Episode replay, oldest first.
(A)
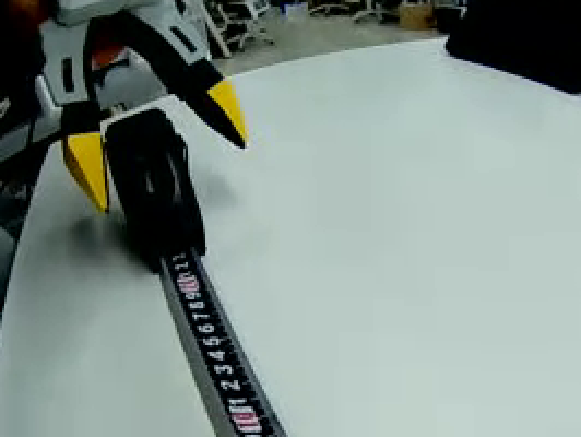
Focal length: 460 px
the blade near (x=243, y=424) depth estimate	165 millimetres.
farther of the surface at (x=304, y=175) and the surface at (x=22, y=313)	The surface at (x=304, y=175).
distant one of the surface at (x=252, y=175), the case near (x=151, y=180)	The surface at (x=252, y=175).
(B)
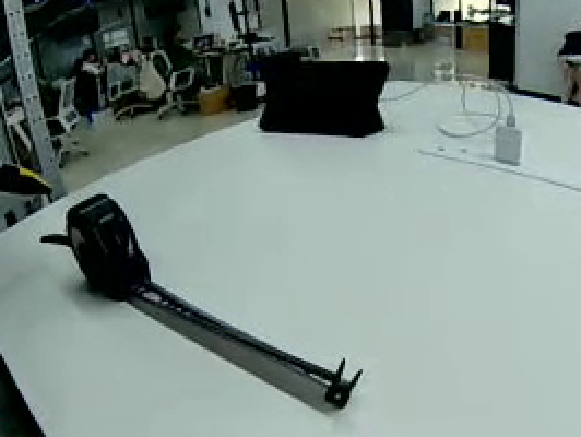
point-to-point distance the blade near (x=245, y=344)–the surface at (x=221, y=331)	26 millimetres.
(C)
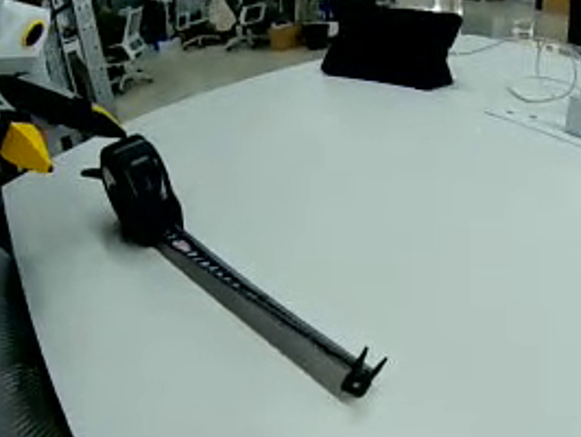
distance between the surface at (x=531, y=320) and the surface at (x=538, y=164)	246 millimetres.
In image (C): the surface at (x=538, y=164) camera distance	441 millimetres.
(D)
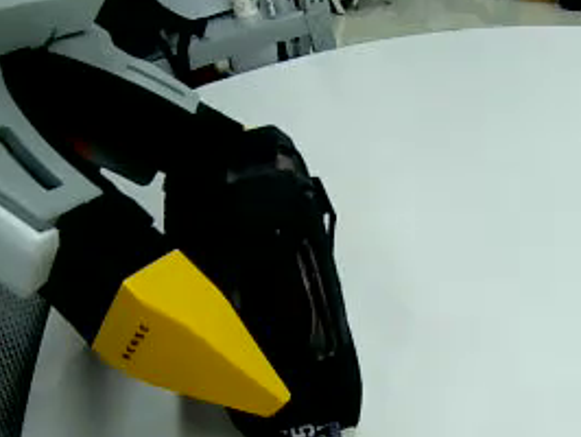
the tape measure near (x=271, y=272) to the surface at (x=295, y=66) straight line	392 millimetres.
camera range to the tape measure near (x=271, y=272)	117 millimetres.
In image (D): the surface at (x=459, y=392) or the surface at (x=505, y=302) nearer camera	The surface at (x=459, y=392).
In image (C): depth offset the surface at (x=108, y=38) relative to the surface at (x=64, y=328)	3609 millimetres.
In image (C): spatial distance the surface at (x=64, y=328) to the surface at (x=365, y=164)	317 millimetres.
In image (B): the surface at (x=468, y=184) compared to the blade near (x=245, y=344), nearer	The blade near (x=245, y=344).
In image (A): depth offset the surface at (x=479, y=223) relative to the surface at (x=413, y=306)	51 millimetres.
